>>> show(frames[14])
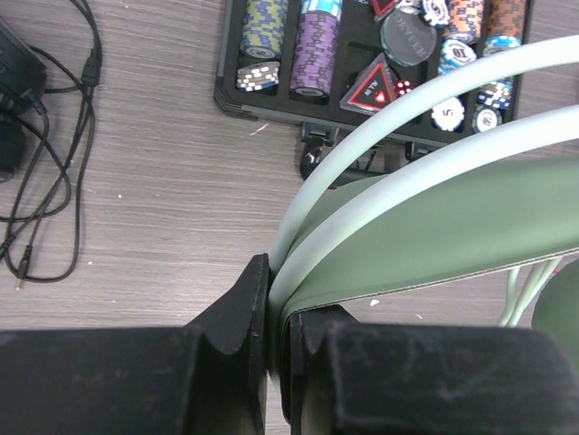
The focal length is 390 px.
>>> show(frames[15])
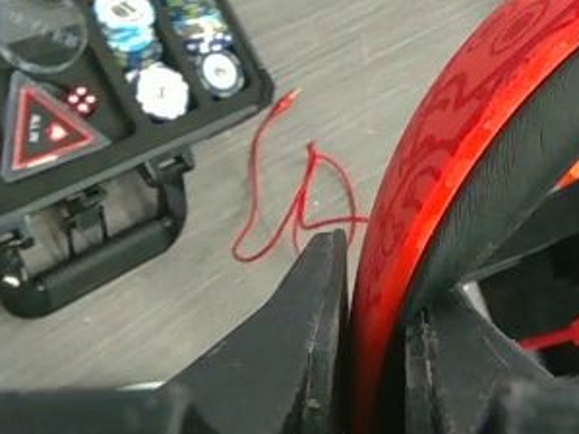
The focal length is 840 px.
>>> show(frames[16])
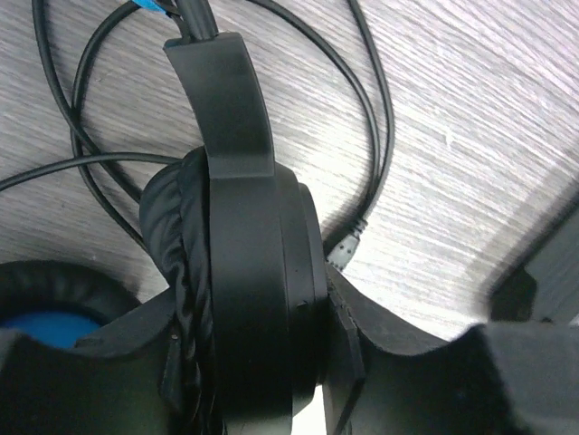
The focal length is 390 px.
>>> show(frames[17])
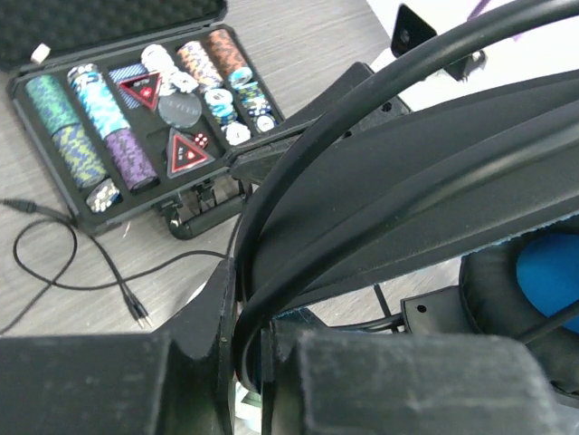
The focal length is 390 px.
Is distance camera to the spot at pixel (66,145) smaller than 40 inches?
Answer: Yes
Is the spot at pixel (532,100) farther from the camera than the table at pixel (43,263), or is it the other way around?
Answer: table at pixel (43,263)
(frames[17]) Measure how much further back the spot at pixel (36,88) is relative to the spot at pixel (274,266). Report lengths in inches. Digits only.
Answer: 13.0
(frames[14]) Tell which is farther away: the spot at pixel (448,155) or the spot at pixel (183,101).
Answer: spot at pixel (183,101)
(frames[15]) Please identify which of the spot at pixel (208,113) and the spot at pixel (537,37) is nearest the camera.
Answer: spot at pixel (537,37)
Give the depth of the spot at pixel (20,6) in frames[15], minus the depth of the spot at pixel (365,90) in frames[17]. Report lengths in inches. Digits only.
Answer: 17.6
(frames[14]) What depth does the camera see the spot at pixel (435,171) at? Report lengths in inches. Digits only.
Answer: 3.2
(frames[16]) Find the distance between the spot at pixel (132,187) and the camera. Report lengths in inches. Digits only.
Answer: 6.8
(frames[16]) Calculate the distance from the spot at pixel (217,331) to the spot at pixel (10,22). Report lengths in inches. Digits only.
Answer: 5.3
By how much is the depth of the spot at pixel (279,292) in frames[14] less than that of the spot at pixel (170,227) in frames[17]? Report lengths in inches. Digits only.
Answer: 16.0
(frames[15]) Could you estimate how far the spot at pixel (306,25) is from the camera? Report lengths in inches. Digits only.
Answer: 28.9
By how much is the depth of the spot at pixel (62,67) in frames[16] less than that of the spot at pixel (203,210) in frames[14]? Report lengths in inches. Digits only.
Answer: 10.5
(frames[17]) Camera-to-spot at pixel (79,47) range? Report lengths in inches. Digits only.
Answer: 18.9
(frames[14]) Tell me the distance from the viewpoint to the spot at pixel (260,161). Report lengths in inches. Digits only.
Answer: 16.7
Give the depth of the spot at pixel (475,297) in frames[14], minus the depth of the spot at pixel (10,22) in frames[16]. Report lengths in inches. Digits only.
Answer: 14.5
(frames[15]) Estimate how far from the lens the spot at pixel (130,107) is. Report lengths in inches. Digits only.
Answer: 22.2
